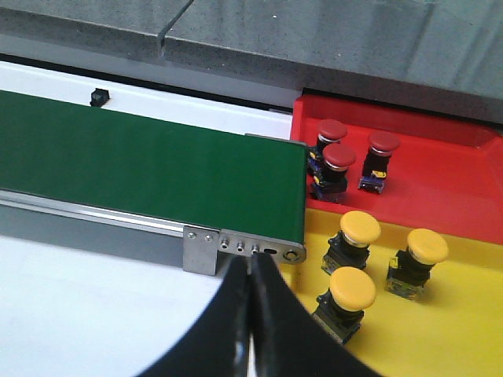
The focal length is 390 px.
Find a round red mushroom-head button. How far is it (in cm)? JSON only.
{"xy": [387, 141], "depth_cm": 46.7}
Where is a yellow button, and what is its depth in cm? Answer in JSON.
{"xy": [351, 287], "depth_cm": 31.0}
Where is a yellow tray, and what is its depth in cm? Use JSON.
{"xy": [444, 334], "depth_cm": 37.3}
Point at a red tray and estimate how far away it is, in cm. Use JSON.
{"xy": [444, 181], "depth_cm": 54.6}
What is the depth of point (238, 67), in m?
0.59
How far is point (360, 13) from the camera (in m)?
0.75
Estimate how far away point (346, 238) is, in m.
0.36
